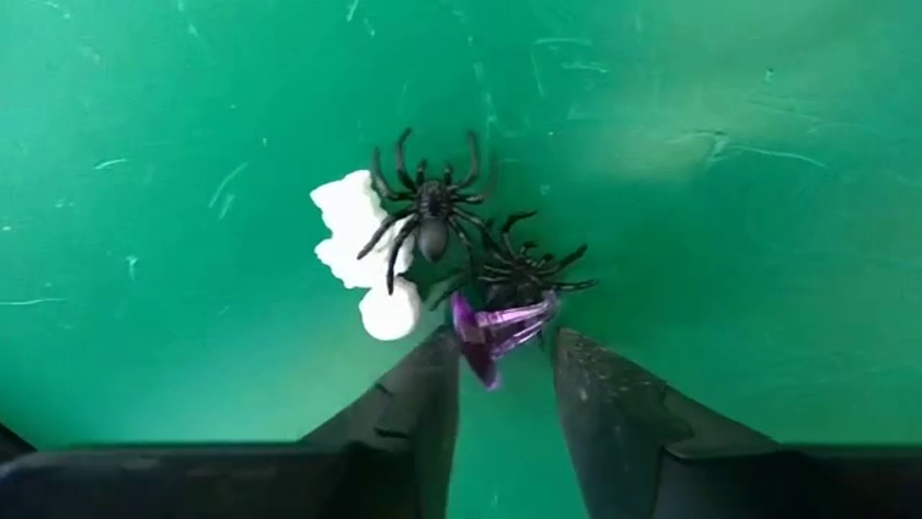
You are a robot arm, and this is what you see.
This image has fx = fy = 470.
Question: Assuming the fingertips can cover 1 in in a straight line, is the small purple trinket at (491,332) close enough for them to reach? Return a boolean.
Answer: true

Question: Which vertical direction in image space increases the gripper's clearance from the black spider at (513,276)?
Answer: down

